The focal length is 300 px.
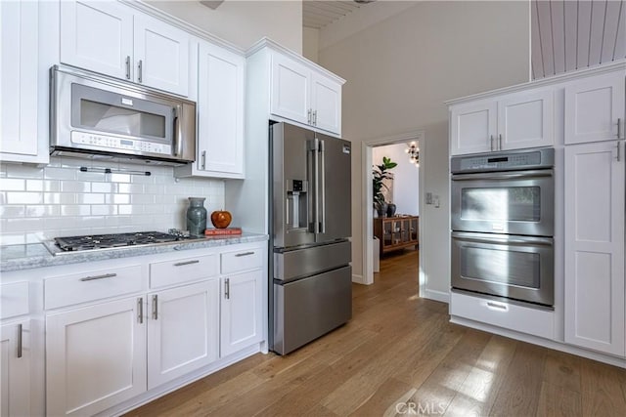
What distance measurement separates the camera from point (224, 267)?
6.93 feet

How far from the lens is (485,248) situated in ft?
9.02

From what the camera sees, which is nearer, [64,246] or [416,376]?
[64,246]

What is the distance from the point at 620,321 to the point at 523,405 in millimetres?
1091

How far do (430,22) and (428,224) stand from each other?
8.38 ft

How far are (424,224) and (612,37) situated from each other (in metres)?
2.73

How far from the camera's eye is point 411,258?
641 cm

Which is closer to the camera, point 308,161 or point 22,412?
point 22,412

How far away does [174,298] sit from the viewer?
6.04ft

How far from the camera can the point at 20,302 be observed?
1311mm

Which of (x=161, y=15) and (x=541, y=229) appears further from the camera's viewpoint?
(x=541, y=229)

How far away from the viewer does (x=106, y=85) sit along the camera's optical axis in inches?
71.3

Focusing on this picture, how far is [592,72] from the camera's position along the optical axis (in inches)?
88.3

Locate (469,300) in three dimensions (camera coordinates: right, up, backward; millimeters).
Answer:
(1503, -886, -2859)

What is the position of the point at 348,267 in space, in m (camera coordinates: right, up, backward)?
(0.35, -0.58, -2.95)

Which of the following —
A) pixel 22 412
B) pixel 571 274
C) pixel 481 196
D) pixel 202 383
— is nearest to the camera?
pixel 22 412

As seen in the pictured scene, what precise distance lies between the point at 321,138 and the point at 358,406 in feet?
6.50

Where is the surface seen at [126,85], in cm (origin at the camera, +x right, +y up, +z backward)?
(-119, 79, -189)

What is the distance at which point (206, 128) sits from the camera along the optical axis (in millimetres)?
2311

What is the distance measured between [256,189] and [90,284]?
4.17 feet

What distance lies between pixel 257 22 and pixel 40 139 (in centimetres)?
233

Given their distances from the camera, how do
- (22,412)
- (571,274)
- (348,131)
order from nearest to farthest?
(22,412)
(571,274)
(348,131)

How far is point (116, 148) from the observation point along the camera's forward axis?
1850mm
